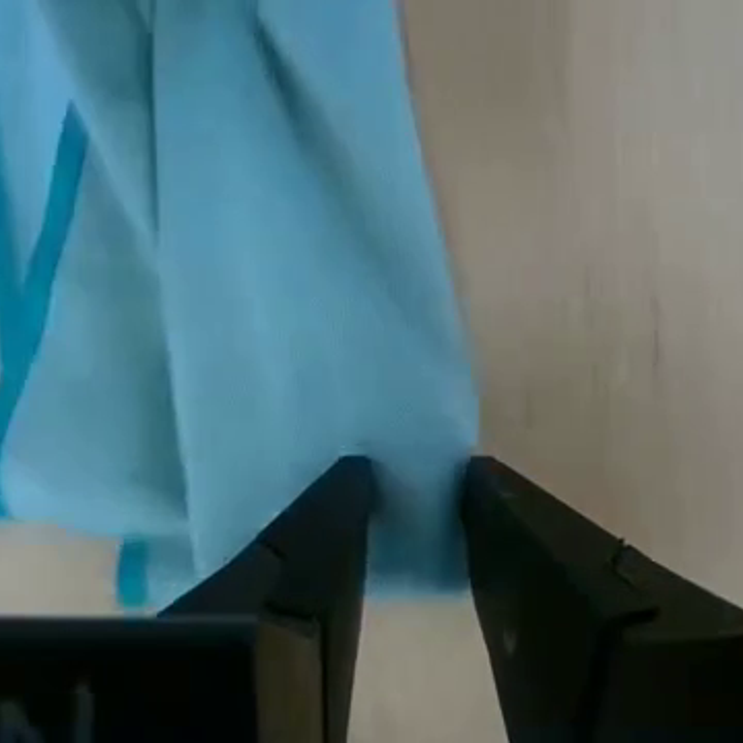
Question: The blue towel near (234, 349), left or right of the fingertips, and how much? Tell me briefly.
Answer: About 34 mm to the left, I think.

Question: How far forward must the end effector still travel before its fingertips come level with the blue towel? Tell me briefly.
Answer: It's 24 mm.

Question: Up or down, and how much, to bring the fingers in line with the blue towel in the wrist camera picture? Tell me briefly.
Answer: Offset is 17 mm up.

